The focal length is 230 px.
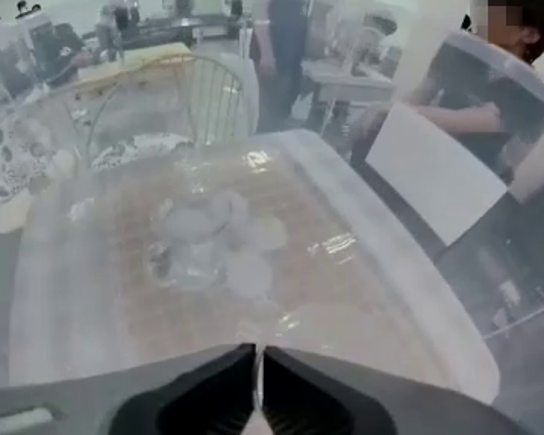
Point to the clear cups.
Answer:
(200,231)

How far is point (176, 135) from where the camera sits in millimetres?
434

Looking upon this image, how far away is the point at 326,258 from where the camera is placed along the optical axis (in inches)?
13.38

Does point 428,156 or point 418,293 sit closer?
point 428,156

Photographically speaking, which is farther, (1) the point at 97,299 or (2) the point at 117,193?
(2) the point at 117,193

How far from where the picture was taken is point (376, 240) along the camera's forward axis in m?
0.377

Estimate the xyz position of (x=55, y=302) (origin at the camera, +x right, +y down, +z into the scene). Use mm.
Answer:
(-291, 110, 221)

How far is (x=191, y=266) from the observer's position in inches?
11.68

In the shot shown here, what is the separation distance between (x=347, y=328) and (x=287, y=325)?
83mm

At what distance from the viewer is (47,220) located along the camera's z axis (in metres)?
0.286

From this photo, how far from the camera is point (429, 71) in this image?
19.2 cm

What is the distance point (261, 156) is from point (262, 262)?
0.239 metres

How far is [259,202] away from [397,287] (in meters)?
0.262

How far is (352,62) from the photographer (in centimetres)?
27.0

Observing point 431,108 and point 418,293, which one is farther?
point 418,293

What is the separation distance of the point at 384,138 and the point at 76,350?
46.1 centimetres

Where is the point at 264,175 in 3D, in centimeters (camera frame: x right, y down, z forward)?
(-1.4, -8.1, 43.2)

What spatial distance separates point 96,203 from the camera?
1.065 feet
